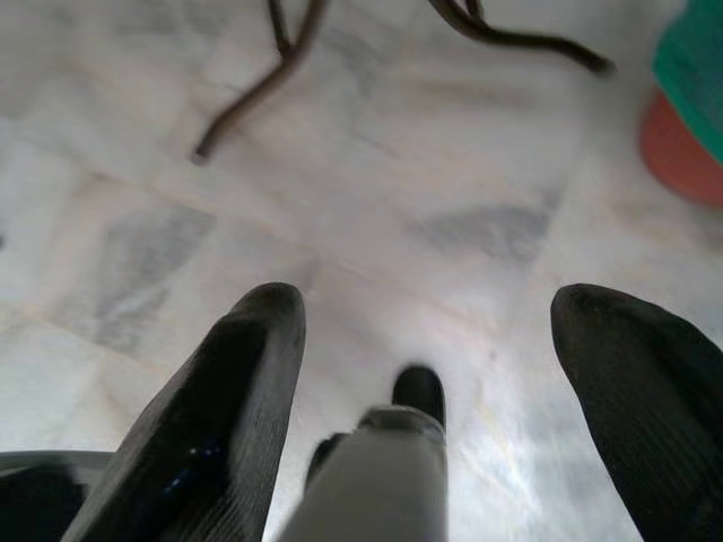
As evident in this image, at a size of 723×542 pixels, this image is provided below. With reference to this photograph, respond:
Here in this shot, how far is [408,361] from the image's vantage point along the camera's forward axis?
629 millimetres

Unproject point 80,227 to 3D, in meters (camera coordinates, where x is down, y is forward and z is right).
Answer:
(-0.065, 0.773, -0.481)

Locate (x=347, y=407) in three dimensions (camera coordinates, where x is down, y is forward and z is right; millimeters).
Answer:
(195, 626, -21)

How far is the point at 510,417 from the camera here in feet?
1.966

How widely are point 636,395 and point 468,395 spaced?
571 mm

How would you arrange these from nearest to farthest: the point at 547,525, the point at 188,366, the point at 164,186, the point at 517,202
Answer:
the point at 188,366, the point at 547,525, the point at 517,202, the point at 164,186

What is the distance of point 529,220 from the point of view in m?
0.650

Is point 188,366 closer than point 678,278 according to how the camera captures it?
Yes

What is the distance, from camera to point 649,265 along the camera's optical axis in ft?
2.044

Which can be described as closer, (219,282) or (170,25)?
(219,282)

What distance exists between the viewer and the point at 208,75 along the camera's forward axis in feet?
2.624

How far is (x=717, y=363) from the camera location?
65mm

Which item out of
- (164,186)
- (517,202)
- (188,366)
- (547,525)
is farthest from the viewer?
(164,186)

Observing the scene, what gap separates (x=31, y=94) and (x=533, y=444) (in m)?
1.025

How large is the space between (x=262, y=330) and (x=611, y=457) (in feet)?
0.210

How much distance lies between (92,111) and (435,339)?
0.725 meters

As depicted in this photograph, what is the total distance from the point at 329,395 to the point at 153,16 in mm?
751

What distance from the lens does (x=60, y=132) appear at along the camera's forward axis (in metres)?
0.816

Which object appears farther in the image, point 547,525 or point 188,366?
point 547,525

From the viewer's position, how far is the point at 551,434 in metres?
0.588

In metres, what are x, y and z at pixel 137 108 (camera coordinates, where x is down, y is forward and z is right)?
(-0.279, 0.806, -0.401)

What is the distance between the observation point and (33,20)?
85.3 cm

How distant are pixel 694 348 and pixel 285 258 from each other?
0.636 m
